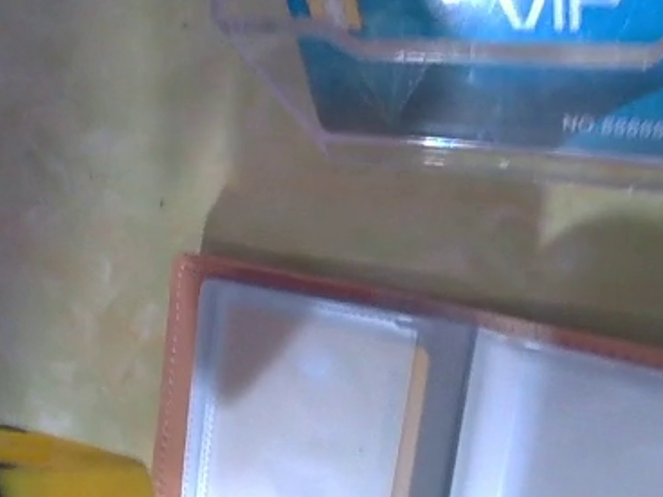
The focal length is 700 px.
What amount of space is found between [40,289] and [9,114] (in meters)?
0.056

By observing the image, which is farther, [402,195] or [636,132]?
[402,195]

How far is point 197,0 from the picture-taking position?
0.192 m

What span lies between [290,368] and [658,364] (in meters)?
0.080

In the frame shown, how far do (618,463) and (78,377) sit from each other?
0.159 meters

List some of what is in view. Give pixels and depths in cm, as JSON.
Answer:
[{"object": "glossy printed card", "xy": [552, 4], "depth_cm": 11.8}, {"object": "tray", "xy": [570, 175], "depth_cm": 14.4}]

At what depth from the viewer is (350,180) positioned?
169 mm

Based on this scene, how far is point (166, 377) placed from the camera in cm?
19.2

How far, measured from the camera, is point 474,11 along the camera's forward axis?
12.5 cm

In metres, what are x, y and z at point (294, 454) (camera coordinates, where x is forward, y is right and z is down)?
(0.163, -0.009, 0.049)

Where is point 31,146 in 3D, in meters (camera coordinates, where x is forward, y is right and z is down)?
(0.225, -0.092, -0.031)

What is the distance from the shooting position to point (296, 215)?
0.580ft

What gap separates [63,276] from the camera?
0.219 metres

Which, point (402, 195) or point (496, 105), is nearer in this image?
point (496, 105)

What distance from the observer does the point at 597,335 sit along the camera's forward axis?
14.0 cm

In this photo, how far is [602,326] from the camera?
140 mm

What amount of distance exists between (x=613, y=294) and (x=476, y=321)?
0.030 m

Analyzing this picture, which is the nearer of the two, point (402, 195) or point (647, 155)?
point (647, 155)
